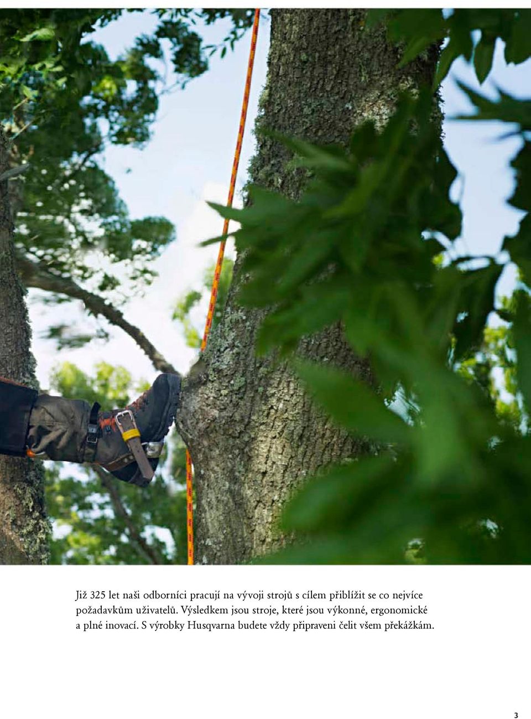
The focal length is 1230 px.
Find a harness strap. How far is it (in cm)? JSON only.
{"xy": [134, 442], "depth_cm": 471.6}
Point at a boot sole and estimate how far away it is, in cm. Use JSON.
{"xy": [168, 407], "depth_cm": 461.1}
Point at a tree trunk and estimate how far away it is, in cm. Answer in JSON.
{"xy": [238, 384], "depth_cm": 416.0}
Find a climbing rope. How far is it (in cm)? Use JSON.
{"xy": [216, 276], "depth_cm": 466.3}
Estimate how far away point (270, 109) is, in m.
4.304
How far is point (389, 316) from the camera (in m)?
2.616
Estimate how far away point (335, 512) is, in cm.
245.3
